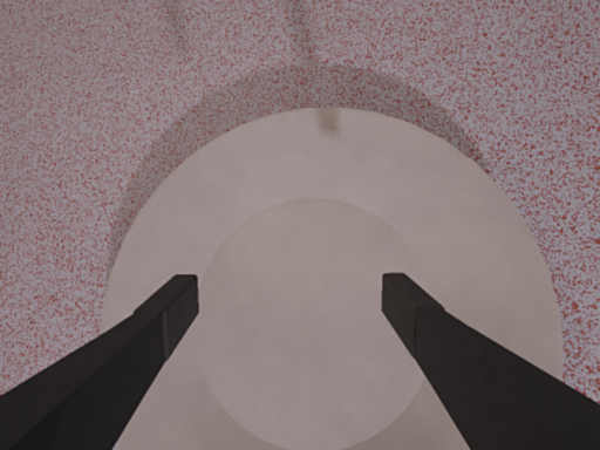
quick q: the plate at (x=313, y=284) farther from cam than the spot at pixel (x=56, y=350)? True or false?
False
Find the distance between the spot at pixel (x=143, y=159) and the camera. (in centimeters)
28.4 centimeters
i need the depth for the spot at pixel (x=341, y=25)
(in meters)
0.274 meters
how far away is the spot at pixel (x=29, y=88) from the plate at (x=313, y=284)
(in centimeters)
31.9 centimeters
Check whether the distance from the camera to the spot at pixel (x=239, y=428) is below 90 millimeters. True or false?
False
